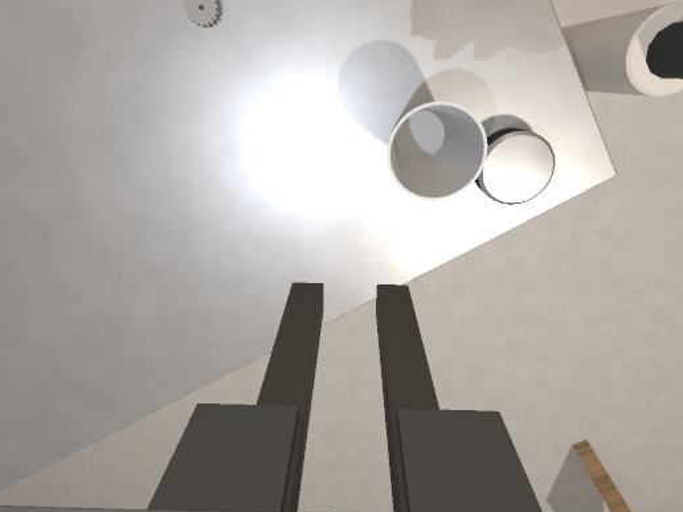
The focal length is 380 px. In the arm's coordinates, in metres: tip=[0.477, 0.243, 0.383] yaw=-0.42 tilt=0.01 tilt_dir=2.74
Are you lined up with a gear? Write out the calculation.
Gear: pixel (203, 8)
Spot straight below the gripper: (357, 137)
Gap right in the picture ≈ -0.167 m
Gap up in the picture ≈ 0.132 m
Picture right, in the arm's axes = (cos(yaw), sin(yaw)) = (cos(-0.42), sin(-0.42)) = (0.913, -0.408)
Picture up, in the arm's axes = (-sin(yaw), cos(yaw)) = (0.408, 0.913)
Move = gap right × picture right + gap up × picture up = -0.167 × (0.913, -0.408) + 0.132 × (0.408, 0.913) = (-0.099, 0.189) m
Goal = tip + move = (0.477, 0.243) + (-0.099, 0.189) = (0.378, 0.432) m
Length of the move = √((-0.099)² + 0.189²) = 0.213 m
Lined up (within 0.02 m)? 0.213 ≥ 0.02, so no
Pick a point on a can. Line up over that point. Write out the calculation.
Can: pixel (516, 166)
Spot straight below the gripper: (357, 137)
Gap right in the picture ≈ 0.179 m
Gap up in the picture ≈ -0.023 m
Picture right, in the arm's axes = (cos(yaw), sin(yaw)) = (cos(-0.42), sin(-0.42)) = (0.913, -0.408)
Picture up, in the arm's axes = (-sin(yaw), cos(yaw)) = (0.408, 0.913)
Move = gap right × picture right + gap up × picture up = 0.179 × (0.913, -0.408) + (-0.023) × (0.408, 0.913) = (0.154, -0.094) m
Goal = tip + move = (0.477, 0.243) + (0.154, -0.094) = (0.631, 0.149) m
Length of the move = √(0.154² + (-0.094)²) = 0.180 m
Lined up to begin with (within 0.02 m)? 0.180 ≥ 0.02, so no
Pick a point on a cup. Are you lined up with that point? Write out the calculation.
Cup: pixel (437, 150)
Spot straight below the gripper: (357, 137)
Gap right in the picture ≈ 0.095 m
Gap up in the picture ≈ -0.012 m
Picture right, in the arm's axes = (cos(yaw), sin(yaw)) = (cos(-0.42), sin(-0.42)) = (0.913, -0.408)
Picture up, in the arm's axes = (-sin(yaw), cos(yaw)) = (0.408, 0.913)
Move = gap right × picture right + gap up × picture up = 0.095 × (0.913, -0.408) + (-0.012) × (0.408, 0.913) = (0.082, -0.050) m
Goal = tip + move = (0.477, 0.243) + (0.082, -0.050) = (0.559, 0.193) m
Length of the move = √(0.082² + (-0.050)²) = 0.096 m
Lined up (within 0.02 m)? 0.096 ≥ 0.02, so no
